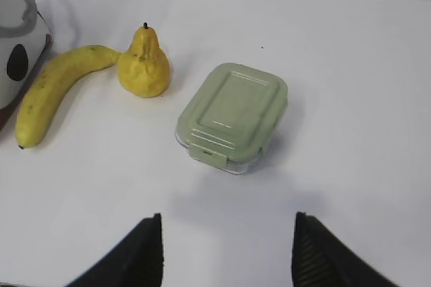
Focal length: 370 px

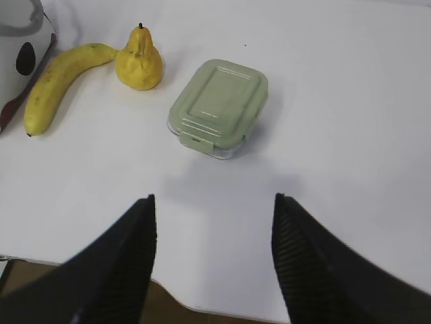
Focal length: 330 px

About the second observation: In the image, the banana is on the left.
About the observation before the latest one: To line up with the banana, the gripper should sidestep left.
